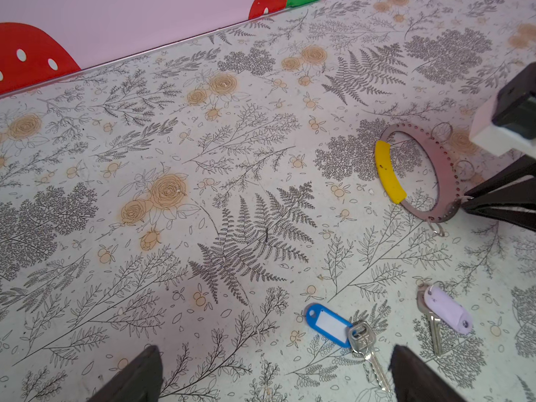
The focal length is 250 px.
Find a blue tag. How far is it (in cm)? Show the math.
Position in the image: (324, 321)
Opposite edges: (306, 310), (347, 336)
Apparent size = √((347 − 306)² + (336 − 310)²) = 49 px
Actual size ≈ 4.2 cm
Depth = focal length × actual size ÷ apparent size = 250 × 4.2 ÷ 49 = 21.4 cm
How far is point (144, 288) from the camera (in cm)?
24.2
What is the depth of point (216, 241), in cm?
26.2
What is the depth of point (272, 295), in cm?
24.0
